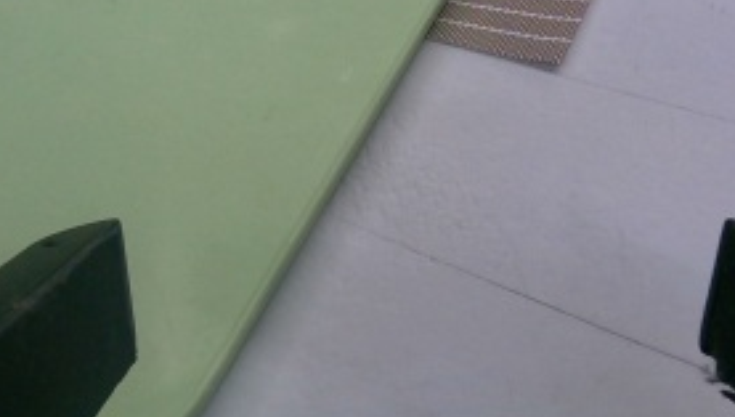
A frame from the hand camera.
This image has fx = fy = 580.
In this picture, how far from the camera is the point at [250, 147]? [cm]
Roughly 23.1 centimetres.

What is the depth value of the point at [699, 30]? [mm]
Around 229 millimetres.

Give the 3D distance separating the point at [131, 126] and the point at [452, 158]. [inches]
That's roughly 5.4 inches.

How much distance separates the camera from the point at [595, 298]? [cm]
About 18.2 centimetres from the camera.

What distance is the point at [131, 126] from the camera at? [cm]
24.7 centimetres.

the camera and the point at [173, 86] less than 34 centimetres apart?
yes

